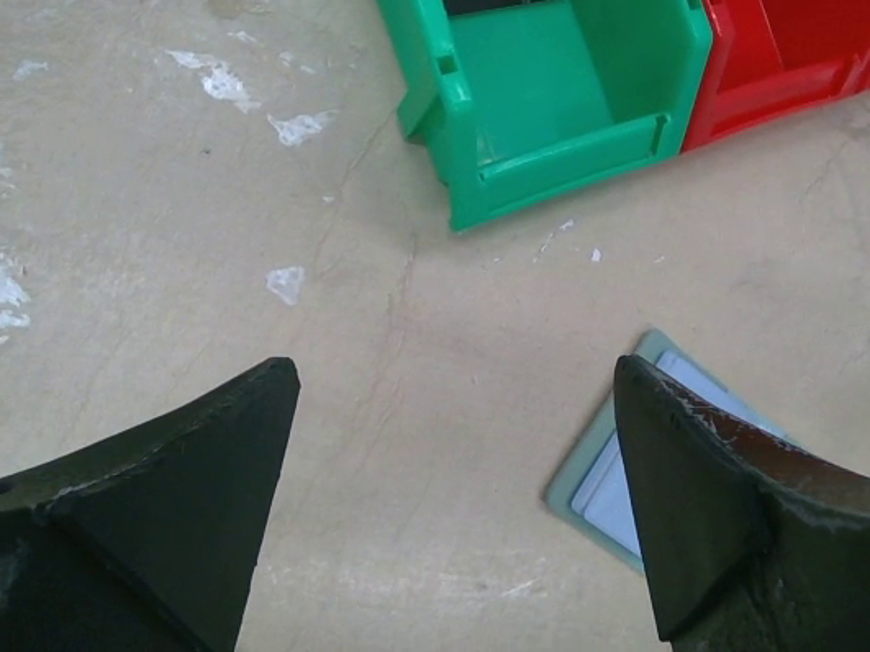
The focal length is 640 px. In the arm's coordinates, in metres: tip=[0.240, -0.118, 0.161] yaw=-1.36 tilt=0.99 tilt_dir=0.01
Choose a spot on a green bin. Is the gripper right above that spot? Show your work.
Green bin: at (536, 99)
Going straight down, the gripper lands at: (371, 358)
Error right in the picture: about 0.078 m
Error up in the picture: about 0.130 m
Picture right, in the arm's axes = (cos(yaw), sin(yaw)) = (cos(-1.36), sin(-1.36)) = (0.209, -0.978)
Picture up, in the arm's axes = (-sin(yaw), cos(yaw)) = (0.978, 0.209)
Move = error right * picture right + error up * picture up = 0.078 * (0.209, -0.978) + 0.130 * (0.978, 0.209) = (0.143, -0.049) m
New position = tip + move = (0.240, -0.118) + (0.143, -0.049) = (0.383, -0.167) m
Length of the move = sqrt(0.143^2 + (-0.049)^2) = 0.151 m
Lined up (within 0.02 m)? 0.151 >= 0.02, so no
